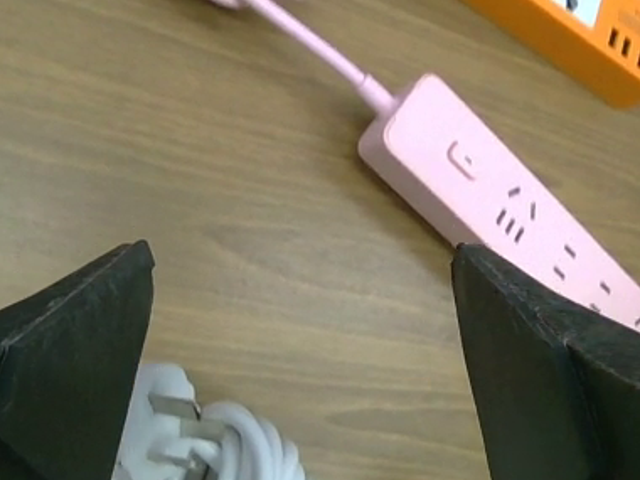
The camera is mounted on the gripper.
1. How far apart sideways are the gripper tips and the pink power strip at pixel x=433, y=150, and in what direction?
Right by 5.2 cm
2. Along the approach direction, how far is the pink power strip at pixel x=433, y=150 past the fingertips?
About 11.1 cm
